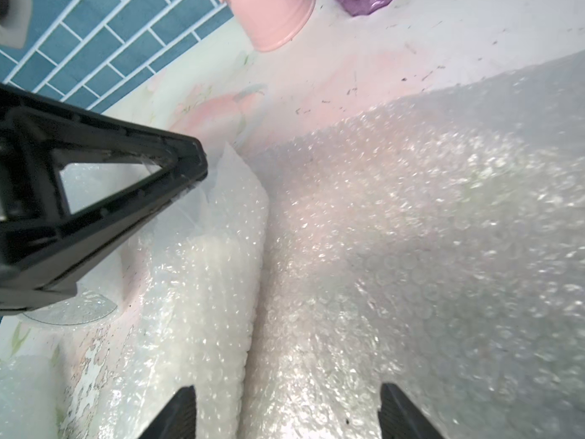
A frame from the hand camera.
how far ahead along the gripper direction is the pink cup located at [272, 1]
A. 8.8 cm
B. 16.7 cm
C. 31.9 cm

C.

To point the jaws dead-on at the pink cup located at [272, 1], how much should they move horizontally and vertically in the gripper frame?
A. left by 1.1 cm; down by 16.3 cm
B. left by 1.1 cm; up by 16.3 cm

B.

